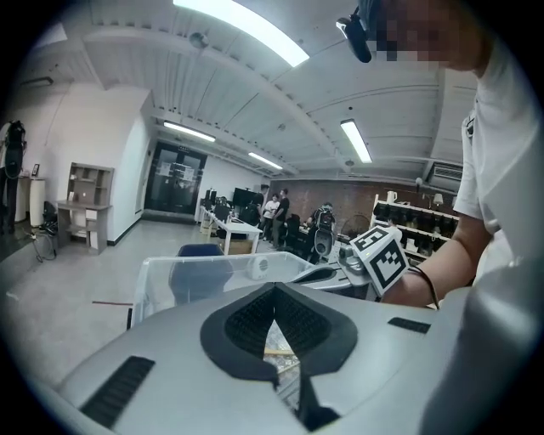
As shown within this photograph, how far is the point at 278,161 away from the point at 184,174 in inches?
135.97

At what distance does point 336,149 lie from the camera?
2.670 meters

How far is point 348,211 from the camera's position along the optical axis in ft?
10.928

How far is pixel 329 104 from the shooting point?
1.501 m

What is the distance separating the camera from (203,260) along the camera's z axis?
1.330ft

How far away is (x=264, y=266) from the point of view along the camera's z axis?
0.586 meters

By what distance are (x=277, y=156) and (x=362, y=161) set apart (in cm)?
270.6

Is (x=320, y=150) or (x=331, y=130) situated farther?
(x=320, y=150)

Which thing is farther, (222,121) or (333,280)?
(222,121)

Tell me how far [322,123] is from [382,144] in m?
1.301

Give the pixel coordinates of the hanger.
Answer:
(276,353)

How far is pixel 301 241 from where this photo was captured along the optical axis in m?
3.557

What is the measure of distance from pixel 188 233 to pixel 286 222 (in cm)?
291.3

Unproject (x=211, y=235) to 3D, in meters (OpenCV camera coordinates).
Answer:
(-1.730, 0.525, 3.461)

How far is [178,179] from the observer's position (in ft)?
13.041

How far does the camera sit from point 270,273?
612 millimetres

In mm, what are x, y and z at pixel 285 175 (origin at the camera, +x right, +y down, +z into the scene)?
(572, -1764, 5181)

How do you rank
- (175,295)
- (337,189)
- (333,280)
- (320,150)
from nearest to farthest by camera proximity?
1. (333,280)
2. (175,295)
3. (320,150)
4. (337,189)
